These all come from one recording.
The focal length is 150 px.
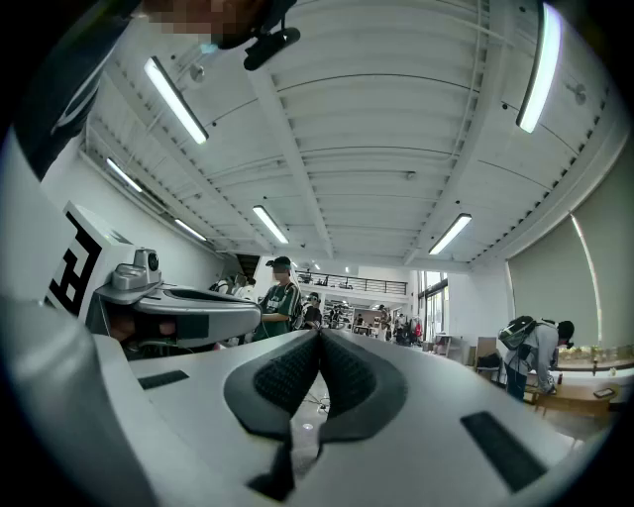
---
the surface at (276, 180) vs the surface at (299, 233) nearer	The surface at (276, 180).
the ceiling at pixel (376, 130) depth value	1.28 m.
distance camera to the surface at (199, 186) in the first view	2.36 m.
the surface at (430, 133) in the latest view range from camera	1.11 m.
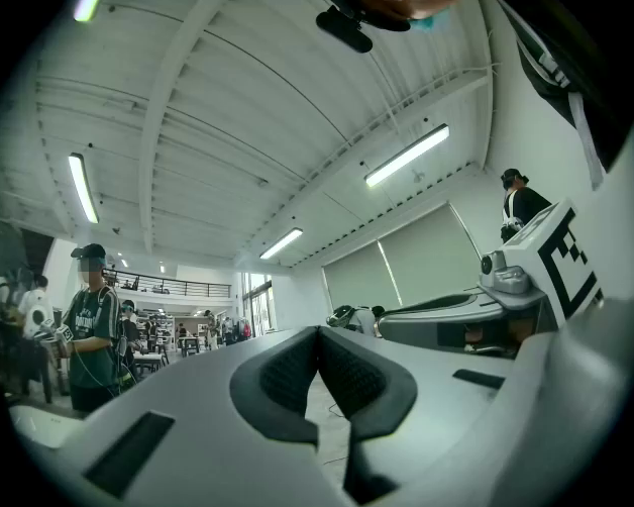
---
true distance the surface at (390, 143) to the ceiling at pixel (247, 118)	1.82 m.
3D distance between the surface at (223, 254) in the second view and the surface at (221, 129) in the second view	2.97 m.
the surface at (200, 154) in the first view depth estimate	1.80 m.
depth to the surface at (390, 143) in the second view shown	1.72 m.
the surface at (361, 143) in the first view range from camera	1.46 m.
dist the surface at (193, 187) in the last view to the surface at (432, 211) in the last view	4.50 m.
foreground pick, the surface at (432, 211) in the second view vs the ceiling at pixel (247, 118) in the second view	The ceiling at pixel (247, 118) in the second view.
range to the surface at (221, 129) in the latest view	1.17 m.
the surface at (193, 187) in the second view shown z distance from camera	1.67 m.
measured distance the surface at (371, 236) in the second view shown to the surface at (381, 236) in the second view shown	0.27 m.
